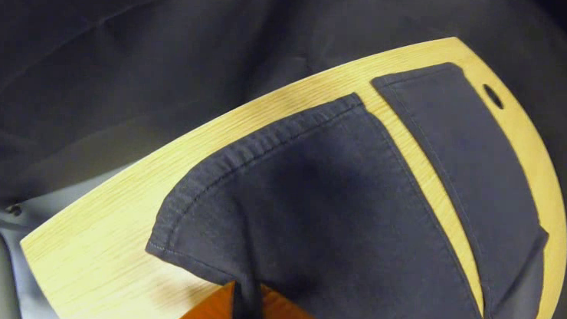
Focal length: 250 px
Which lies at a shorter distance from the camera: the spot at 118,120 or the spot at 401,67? The spot at 401,67
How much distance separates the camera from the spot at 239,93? 0.874 metres
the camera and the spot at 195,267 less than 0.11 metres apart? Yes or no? No
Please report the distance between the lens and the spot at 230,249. 0.141 metres
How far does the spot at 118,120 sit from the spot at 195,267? 0.751 metres
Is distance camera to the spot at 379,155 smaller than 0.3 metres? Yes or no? Yes
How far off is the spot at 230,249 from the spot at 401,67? 0.284 metres
